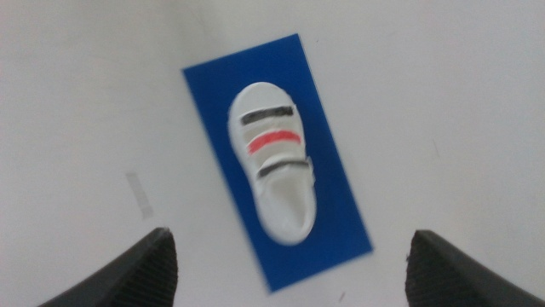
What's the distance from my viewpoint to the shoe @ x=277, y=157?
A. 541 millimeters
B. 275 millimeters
B.
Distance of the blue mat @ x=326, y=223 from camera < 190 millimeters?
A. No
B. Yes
A.
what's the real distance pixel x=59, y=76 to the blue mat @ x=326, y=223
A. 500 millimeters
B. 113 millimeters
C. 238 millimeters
C.
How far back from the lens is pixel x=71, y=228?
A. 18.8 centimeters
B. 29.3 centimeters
B.
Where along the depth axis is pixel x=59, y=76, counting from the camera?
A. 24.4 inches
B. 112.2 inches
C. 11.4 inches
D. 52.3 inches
C.
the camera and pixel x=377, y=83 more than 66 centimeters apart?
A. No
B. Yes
A.
